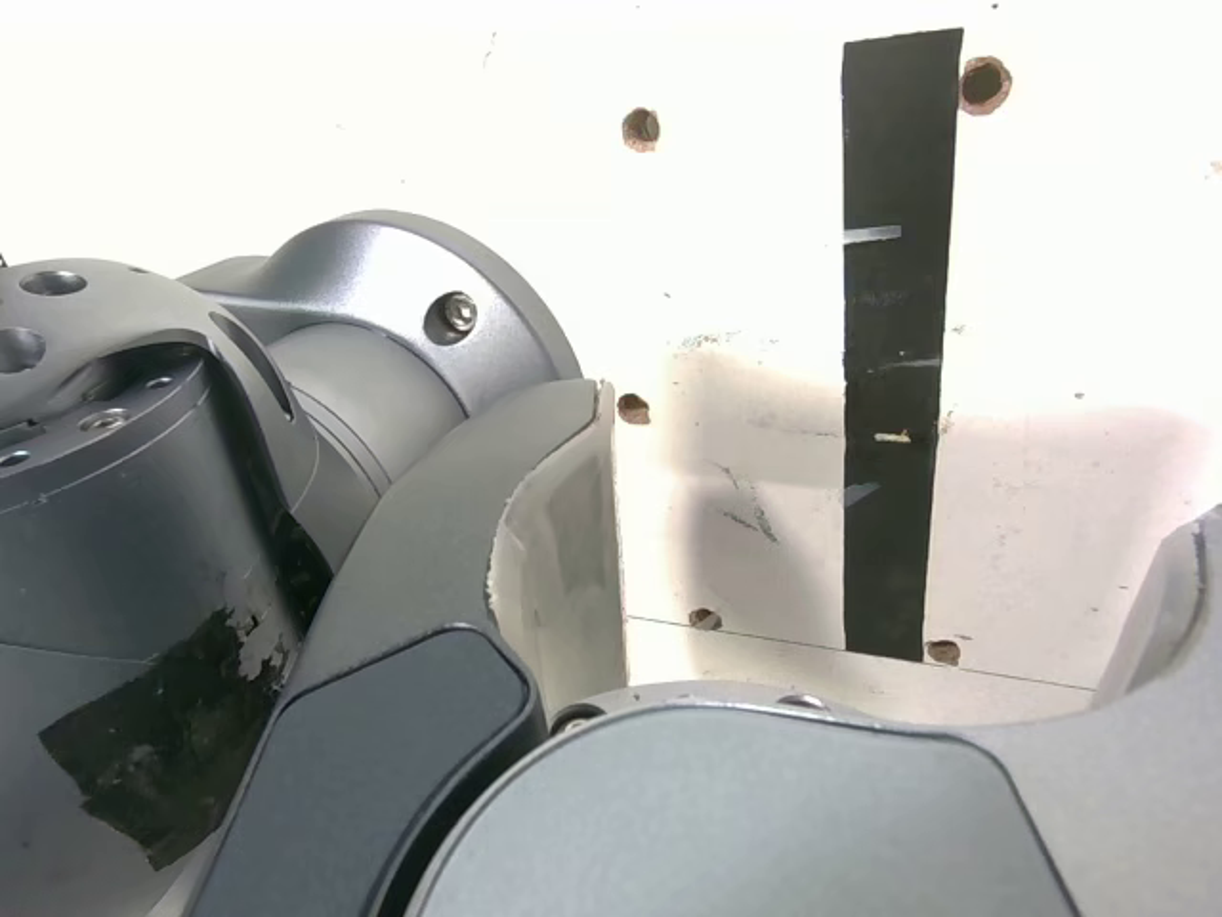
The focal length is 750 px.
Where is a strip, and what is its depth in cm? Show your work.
Pixel: (898, 344)
Opposite edges: (844, 340), (943, 345)
Span in pixels = √((943 - 844)² + (345 - 340)²) = 99 px
True span ≈ 2.1 cm
Distance = focal length × true span / span in pixels = 750 × 2.1 / 99 = 15.9 cm
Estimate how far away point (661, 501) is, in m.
0.208
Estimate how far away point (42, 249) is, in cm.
24.5
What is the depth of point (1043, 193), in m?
0.138
